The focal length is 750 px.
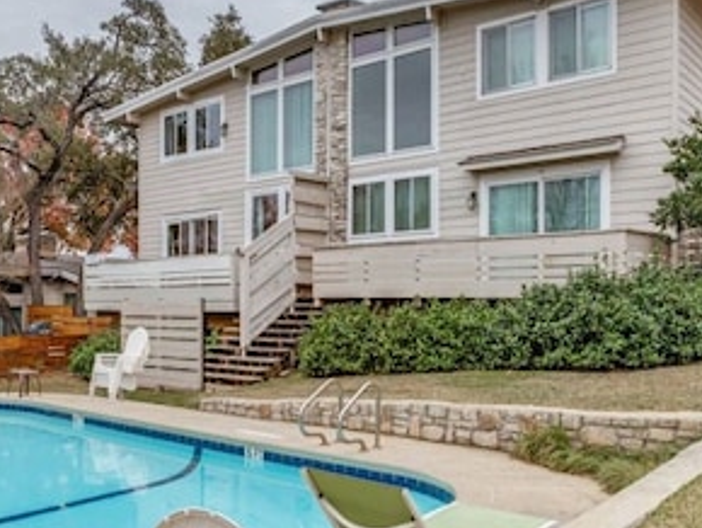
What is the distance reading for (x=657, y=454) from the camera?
7844 mm

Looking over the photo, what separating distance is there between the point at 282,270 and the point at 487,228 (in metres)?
4.02

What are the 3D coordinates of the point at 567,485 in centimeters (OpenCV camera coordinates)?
(206, 216, 741)

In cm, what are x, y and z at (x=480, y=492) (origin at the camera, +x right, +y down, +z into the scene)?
(119, 215, 705)

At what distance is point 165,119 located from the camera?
66.6 ft

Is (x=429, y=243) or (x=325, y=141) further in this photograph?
(x=325, y=141)

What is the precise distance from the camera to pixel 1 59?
75.1 ft

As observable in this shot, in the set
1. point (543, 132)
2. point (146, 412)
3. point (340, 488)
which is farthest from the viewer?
point (543, 132)

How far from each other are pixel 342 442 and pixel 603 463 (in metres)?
3.16

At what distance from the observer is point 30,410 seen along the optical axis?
13.2 m

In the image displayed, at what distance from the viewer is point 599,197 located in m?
13.8

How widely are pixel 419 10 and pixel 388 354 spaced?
696 cm

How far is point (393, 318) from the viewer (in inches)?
524

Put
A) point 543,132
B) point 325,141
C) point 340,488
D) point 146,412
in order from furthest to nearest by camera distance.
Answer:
point 325,141 > point 543,132 > point 146,412 > point 340,488

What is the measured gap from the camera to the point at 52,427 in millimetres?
12502

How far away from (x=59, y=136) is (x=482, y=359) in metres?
15.7

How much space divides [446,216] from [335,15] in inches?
192

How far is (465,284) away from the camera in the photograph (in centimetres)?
1326

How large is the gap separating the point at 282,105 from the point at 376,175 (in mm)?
3294

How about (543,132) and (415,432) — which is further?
(543,132)

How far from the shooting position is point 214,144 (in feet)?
62.6

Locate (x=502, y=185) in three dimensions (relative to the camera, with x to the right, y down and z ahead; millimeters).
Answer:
(2747, -1408, 14719)

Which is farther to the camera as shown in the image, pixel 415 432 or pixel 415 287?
pixel 415 287
